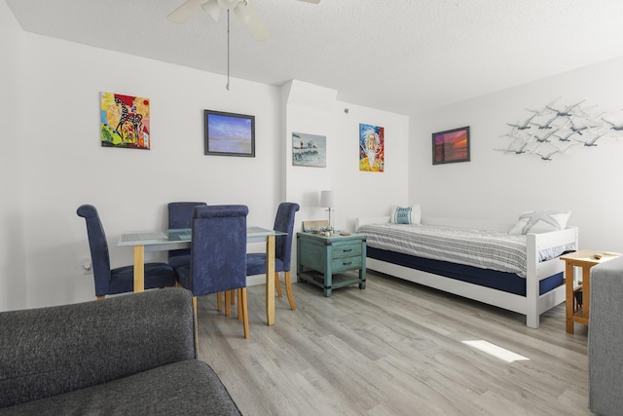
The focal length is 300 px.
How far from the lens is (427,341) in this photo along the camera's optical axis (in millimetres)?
2133

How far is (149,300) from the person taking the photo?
3.40ft

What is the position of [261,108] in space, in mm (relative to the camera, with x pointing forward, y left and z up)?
(3586, 603, 1193)

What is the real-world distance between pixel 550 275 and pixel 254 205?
9.67 ft

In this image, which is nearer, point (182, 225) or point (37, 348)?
point (37, 348)

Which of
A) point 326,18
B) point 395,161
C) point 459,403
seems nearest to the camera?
point 459,403

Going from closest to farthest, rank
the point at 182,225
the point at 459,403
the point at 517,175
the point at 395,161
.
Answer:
the point at 459,403 < the point at 182,225 < the point at 517,175 < the point at 395,161

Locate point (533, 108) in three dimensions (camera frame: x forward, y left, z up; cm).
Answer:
(345, -257, 115)

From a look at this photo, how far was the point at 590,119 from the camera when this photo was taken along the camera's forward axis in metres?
3.04

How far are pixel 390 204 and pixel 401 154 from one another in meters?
0.85

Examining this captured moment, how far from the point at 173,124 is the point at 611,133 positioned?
14.3ft

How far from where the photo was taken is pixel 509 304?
8.27ft

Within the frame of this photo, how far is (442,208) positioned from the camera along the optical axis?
4.50 m

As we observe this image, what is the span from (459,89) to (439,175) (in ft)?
4.18

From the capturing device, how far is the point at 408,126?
4.98m

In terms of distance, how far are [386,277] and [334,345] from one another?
79.0 inches

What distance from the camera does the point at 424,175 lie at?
187 inches

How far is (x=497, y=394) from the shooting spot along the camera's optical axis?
1.55 m

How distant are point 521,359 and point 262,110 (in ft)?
10.9

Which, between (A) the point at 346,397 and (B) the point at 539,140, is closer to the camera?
(A) the point at 346,397

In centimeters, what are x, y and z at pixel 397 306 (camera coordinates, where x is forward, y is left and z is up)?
(283, -82, -93)

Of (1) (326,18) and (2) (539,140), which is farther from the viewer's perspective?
(2) (539,140)

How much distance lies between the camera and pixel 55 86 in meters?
2.58
